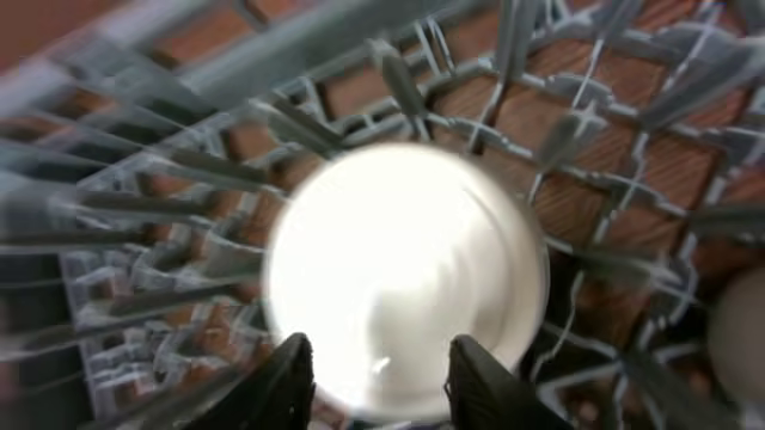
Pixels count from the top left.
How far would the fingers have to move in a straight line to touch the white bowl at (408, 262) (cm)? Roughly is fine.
About 4 centimetres.
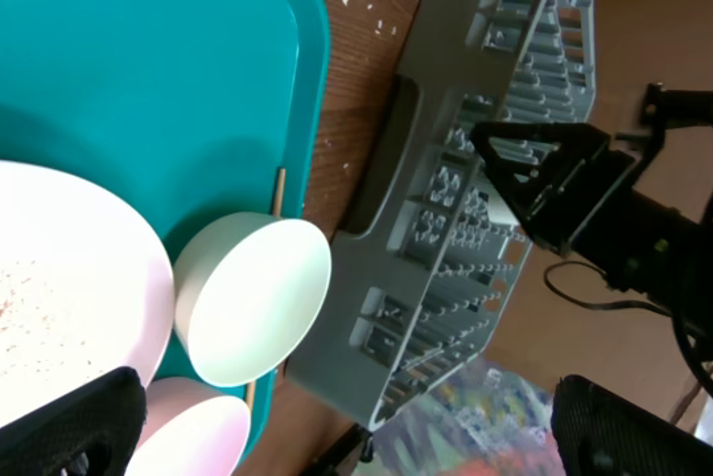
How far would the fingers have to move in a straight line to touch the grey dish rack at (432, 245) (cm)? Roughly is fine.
About 28 centimetres.
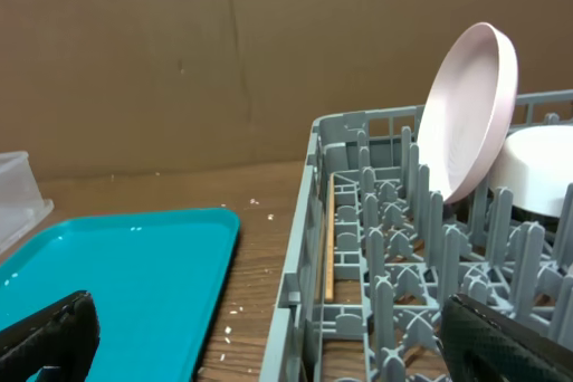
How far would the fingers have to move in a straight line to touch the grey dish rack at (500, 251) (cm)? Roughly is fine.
About 30 centimetres.
